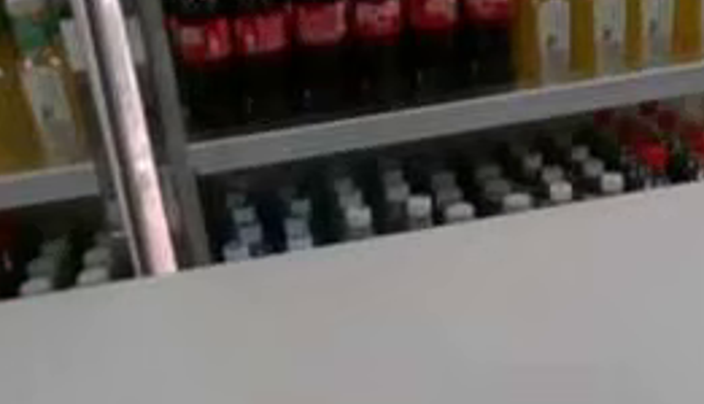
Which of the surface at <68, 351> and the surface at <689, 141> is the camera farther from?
I'd go with the surface at <689, 141>.
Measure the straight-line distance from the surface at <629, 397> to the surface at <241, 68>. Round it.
I'd say 79 centimeters.
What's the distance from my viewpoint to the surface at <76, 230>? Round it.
Estimated at 132 centimeters.
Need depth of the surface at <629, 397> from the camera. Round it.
About 41 centimeters.
